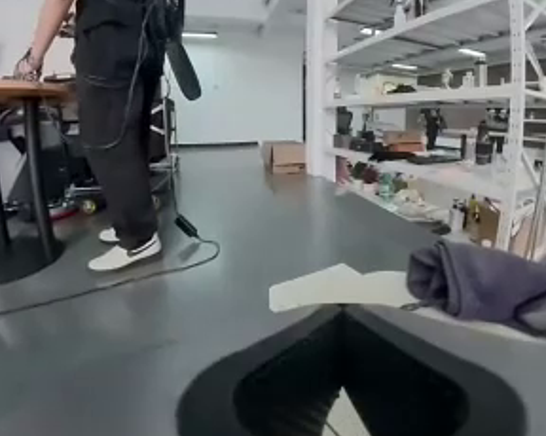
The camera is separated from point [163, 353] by 30 inches.
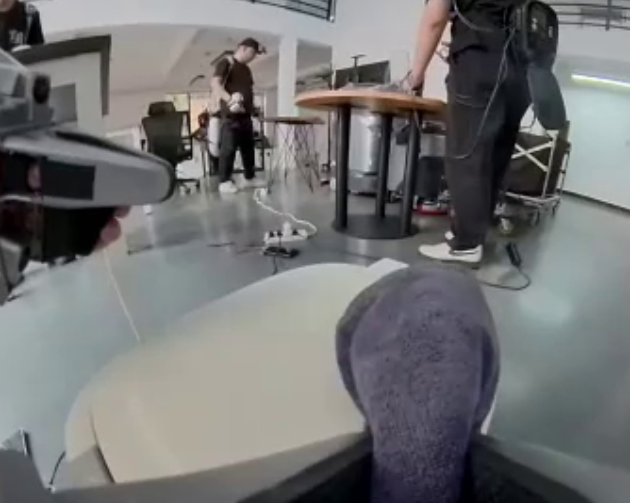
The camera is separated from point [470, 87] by 35 inches.
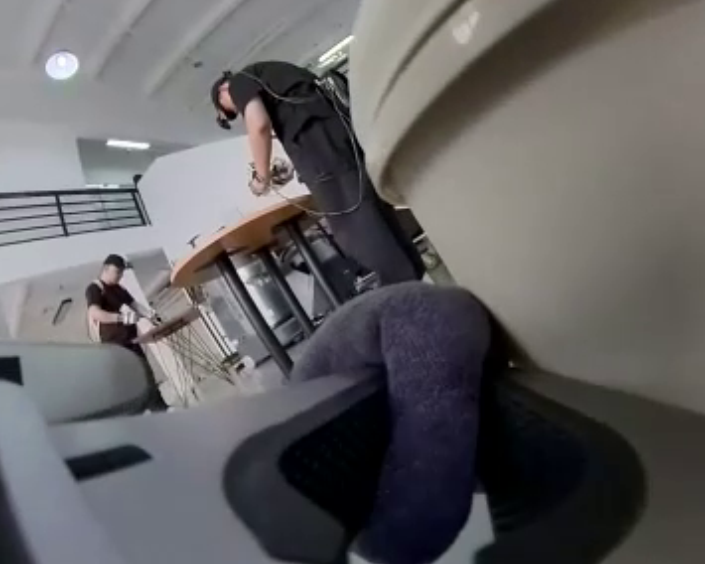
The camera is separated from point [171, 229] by 187 inches.
